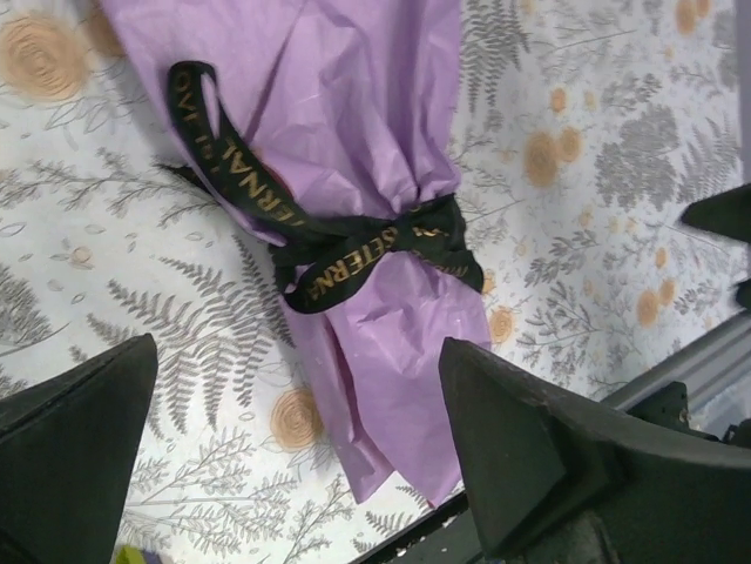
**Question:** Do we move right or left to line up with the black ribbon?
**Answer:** right

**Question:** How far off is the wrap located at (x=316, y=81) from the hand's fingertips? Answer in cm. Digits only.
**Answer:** 16.4

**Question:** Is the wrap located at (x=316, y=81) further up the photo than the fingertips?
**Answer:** yes

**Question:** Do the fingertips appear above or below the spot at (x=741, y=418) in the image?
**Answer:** above

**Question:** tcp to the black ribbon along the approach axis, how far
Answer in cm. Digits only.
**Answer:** 9.4

